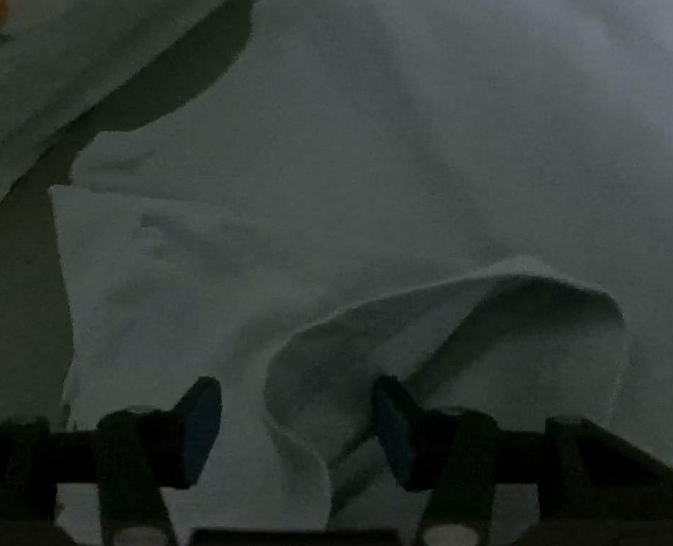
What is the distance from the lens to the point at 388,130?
22.3cm

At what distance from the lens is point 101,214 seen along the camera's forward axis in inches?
11.65

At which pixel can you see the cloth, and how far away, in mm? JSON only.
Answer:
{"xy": [432, 333], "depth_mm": 149}

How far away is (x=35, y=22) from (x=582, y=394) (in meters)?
0.41

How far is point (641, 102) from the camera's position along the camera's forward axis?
173 mm

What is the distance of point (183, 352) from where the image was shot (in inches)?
8.97

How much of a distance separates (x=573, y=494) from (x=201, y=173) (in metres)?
0.24

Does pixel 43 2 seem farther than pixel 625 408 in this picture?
Yes

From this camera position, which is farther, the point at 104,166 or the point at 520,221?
the point at 104,166

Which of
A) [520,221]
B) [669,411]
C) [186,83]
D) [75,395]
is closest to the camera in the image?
[669,411]

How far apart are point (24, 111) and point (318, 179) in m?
0.32

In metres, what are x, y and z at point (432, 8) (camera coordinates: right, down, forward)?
(0.051, -0.134, 0.243)

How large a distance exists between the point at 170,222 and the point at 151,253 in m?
0.02

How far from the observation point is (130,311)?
25.3 centimetres

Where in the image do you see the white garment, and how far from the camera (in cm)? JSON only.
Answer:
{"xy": [467, 106], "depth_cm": 21.1}

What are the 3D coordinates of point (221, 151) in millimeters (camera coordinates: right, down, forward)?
(-60, -63, 267)

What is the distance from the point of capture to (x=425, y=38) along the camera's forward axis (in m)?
0.24

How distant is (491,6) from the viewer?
0.23 metres

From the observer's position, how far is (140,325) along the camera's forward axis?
0.25 metres
